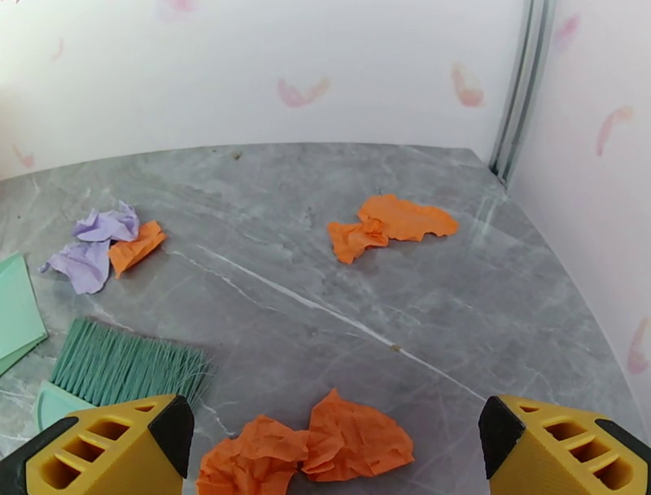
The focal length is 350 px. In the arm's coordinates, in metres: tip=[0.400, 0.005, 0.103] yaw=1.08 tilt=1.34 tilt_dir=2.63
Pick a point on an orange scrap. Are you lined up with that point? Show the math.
Orange scrap: at (358, 439)
Where the gripper would land if lowered vertically: (327, 475)
Offset right in the picture ~ 0.017 m
Offset up in the picture ~ 0.021 m
Picture right, in the arm's axes = (cos(yaw), sin(yaw)) = (cos(1.08), sin(1.08)) = (0.471, 0.882)
Picture up, in the arm's axes = (-sin(yaw), cos(yaw)) = (-0.882, 0.471)
Move = offset right * picture right + offset up * picture up = 0.017 * (0.471, 0.882) + 0.021 * (-0.882, 0.471) = (-0.011, 0.025) m
New position = tip + move = (0.400, 0.005) + (-0.011, 0.025) = (0.389, 0.030) m
Distance to move = sqrt((-0.011)**2 + 0.025**2) = 0.027 m
Lined up (within 0.02 m)? 0.027 >= 0.02, so no
